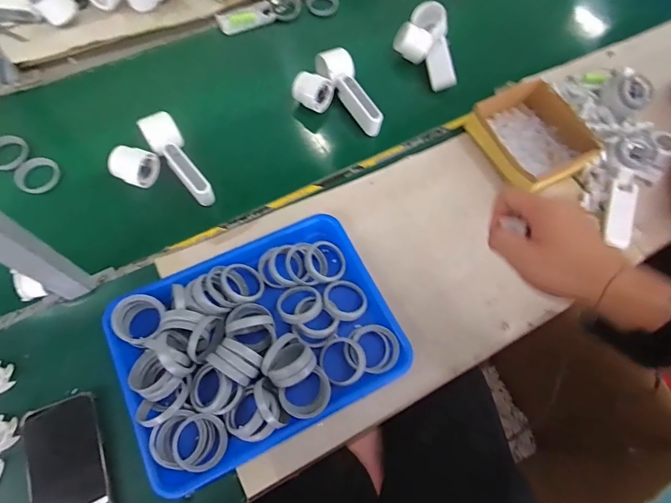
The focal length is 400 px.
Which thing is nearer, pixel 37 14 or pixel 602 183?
pixel 602 183

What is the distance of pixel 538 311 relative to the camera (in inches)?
22.35

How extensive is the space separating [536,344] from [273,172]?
0.921 meters

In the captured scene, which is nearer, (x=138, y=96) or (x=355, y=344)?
(x=355, y=344)

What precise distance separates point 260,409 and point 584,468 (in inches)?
39.13

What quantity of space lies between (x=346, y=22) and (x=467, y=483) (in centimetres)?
86.5

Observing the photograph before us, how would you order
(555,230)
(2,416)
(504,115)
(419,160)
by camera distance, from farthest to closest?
(504,115), (419,160), (2,416), (555,230)

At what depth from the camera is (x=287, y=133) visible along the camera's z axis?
29.61 inches

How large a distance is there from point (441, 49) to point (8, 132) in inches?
30.68

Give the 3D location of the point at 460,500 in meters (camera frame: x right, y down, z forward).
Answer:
(0.159, 0.316, 0.499)

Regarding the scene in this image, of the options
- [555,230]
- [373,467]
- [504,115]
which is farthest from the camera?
[504,115]

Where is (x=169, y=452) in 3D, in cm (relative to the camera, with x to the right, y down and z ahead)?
(-18.7, 22.7, 44.1)

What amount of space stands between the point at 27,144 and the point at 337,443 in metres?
0.679

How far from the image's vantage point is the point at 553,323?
112.2 cm

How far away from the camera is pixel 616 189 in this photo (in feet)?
2.122

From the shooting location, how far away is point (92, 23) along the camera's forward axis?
2.534ft

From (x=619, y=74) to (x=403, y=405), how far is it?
2.364ft

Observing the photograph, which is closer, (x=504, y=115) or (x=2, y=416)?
(x=2, y=416)

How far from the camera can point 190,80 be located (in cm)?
74.4

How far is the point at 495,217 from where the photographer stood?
0.407m

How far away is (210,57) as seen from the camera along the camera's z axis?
76.4 cm

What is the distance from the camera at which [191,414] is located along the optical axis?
0.462m

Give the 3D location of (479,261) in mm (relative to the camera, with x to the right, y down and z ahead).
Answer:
(212, 15, 587)
